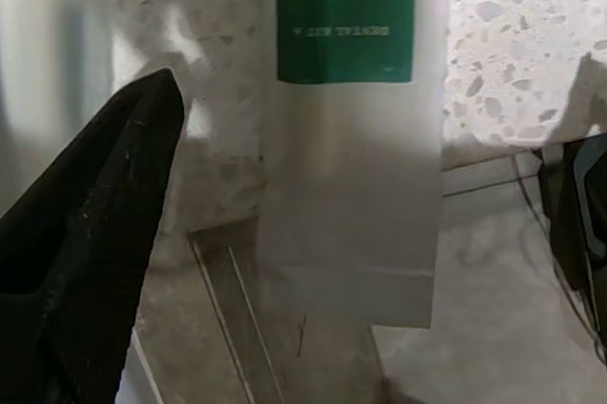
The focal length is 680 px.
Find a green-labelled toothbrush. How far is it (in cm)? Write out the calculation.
Position in the image: (344, 10)
Endpoints: (271, 35), (445, 38)
Span in the image = √((445 − 271)² + (38 − 35)²) = 174 px
Real span ≈ 3.5 cm
Depth = focal length × real span ÷ span in the image = 680 × 3.5 ÷ 174 = 13.7 cm
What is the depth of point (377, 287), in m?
0.15
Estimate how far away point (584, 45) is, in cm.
14.3
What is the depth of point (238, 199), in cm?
15.6
